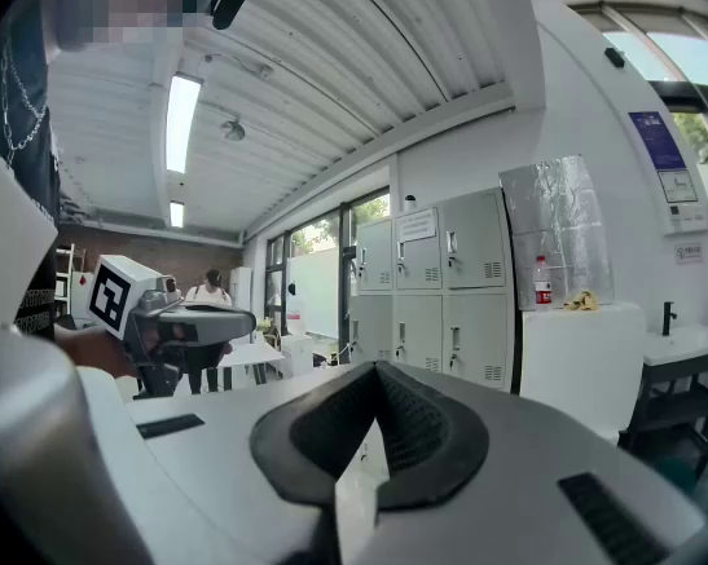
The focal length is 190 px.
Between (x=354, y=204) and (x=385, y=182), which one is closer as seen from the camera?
(x=385, y=182)

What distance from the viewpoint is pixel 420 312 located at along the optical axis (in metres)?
0.960

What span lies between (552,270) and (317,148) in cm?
224.0

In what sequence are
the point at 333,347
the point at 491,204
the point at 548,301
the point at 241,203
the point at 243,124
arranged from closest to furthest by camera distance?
the point at 548,301
the point at 491,204
the point at 243,124
the point at 333,347
the point at 241,203

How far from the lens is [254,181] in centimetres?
239.9

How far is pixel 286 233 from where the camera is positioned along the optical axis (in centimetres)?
363.7

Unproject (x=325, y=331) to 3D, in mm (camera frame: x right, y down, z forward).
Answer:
(-409, 701, 2774)

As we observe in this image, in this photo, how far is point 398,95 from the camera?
1140 mm

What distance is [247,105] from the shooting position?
3.826ft

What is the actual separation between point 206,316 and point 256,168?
2628 mm

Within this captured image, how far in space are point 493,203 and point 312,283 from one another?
265.5 centimetres

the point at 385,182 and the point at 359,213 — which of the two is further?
the point at 359,213

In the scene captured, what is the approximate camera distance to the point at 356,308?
1.149 meters

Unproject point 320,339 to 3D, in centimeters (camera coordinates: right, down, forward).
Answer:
(-50.0, 83.9, 285.4)

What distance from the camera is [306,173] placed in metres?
2.315

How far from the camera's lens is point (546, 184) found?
0.566 m

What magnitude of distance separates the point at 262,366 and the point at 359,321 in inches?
54.91

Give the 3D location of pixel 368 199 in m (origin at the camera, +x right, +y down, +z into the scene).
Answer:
(0.161, -1.009, 2.251)

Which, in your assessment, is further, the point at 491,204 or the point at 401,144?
the point at 401,144

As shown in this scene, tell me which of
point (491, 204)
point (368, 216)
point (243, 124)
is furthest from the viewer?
point (368, 216)

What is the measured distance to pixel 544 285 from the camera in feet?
1.860

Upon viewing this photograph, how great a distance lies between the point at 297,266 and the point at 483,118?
3224 mm

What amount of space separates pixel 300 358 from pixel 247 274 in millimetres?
2551
